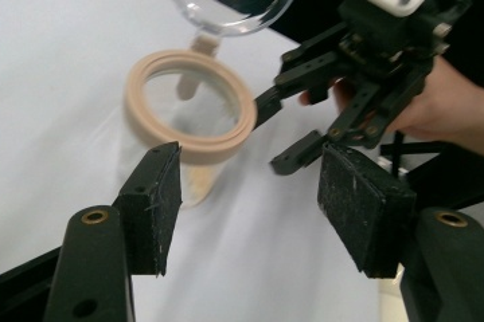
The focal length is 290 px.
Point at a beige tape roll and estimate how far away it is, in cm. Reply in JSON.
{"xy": [210, 150], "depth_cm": 15.9}
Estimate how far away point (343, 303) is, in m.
0.24
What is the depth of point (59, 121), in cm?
23.8
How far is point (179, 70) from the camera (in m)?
0.19
